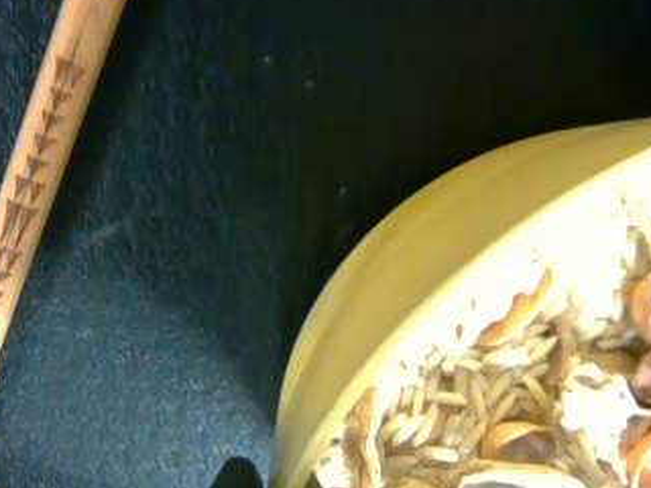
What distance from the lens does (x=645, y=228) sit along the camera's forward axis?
11.9 centimetres

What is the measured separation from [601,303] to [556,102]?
0.119 feet

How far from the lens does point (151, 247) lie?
0.361ft

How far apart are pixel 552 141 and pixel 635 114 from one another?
19 millimetres

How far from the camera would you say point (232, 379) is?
0.122 meters

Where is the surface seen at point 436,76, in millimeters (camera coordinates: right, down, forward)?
(18, -27, 109)

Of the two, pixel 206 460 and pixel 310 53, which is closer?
pixel 310 53

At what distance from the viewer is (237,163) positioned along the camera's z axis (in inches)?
4.24

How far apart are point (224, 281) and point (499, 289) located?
0.047 m

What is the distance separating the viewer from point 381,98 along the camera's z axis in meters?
0.108

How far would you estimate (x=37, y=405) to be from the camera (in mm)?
116

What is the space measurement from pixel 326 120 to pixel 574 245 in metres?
0.047

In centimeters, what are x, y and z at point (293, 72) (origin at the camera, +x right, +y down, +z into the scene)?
(-0.5, -2.7, 10.4)

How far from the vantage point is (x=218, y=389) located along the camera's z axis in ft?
0.401

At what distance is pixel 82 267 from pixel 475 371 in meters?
0.070

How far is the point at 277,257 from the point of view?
0.377ft

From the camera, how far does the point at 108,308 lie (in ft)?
0.369

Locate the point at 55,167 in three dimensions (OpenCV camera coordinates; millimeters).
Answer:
(-43, -12, 101)

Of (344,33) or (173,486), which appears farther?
(173,486)
